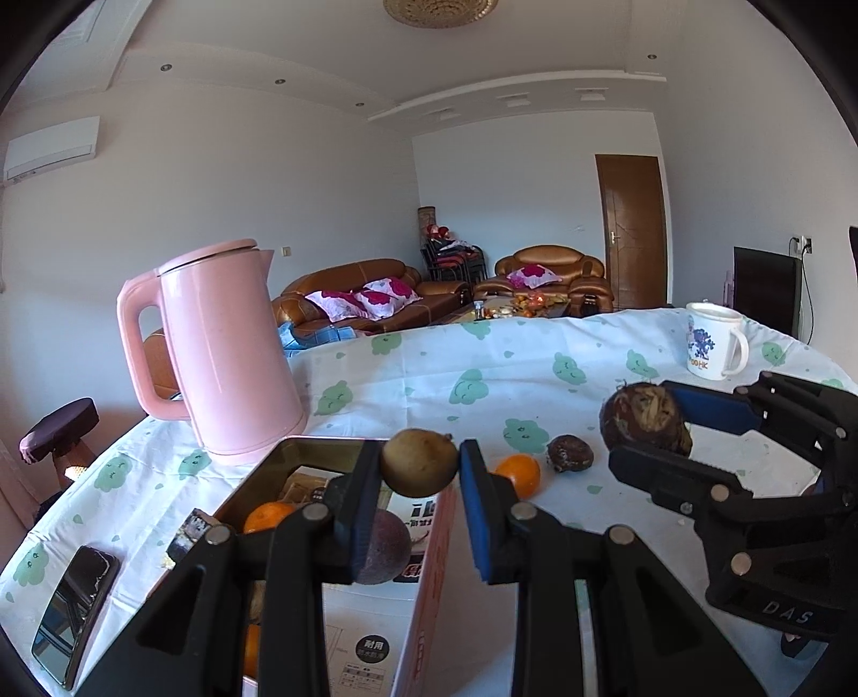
> how wide is the round brown-green fruit near (418, 460), more than 1 centimetre?
Yes
> From the camera's point of view, is the pink kettle or the dull purple fruit near (389, 555) farther away? Tell me briefly.
the pink kettle
> Let me know the depth of the round brown-green fruit near (418, 460). Tell me briefly.
10.4 centimetres.
